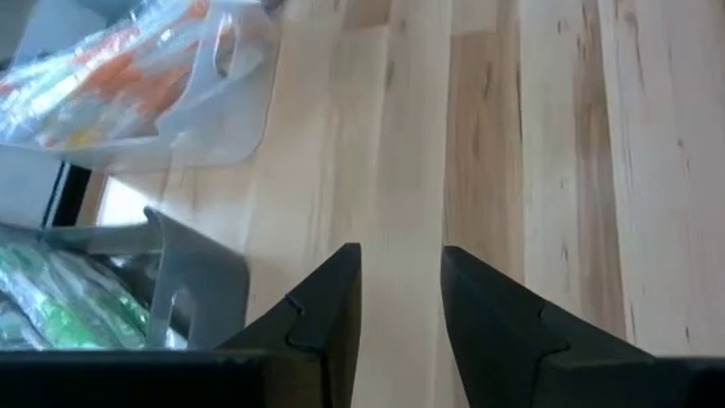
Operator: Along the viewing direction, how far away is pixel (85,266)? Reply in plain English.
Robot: From the viewpoint of this photo, pixel (85,266) is 29.4 centimeters away.
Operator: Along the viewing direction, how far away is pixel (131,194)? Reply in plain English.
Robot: From the viewpoint of this photo, pixel (131,194) is 35.1 centimeters away.
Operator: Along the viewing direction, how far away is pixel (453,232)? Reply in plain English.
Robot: From the viewpoint of this photo, pixel (453,232) is 24.1 centimeters away.
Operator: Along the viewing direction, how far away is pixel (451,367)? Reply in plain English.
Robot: From the viewpoint of this photo, pixel (451,367) is 22.0 centimeters away.
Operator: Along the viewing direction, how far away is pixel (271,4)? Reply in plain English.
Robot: From the viewpoint of this photo, pixel (271,4) is 35.2 centimeters away.
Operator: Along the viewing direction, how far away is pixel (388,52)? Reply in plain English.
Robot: From the viewpoint of this photo, pixel (388,52) is 29.7 centimeters away.
